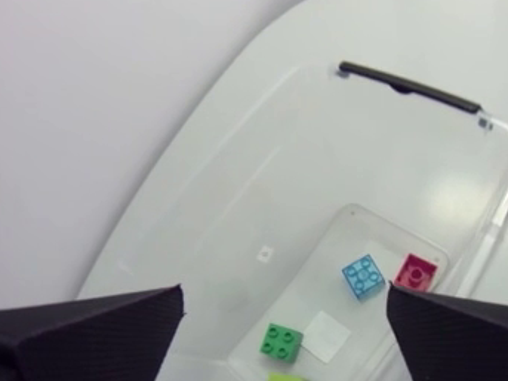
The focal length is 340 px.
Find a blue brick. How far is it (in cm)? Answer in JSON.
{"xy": [362, 272], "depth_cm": 31.0}
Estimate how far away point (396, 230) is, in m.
0.342
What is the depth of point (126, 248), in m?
0.462
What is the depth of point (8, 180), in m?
0.327
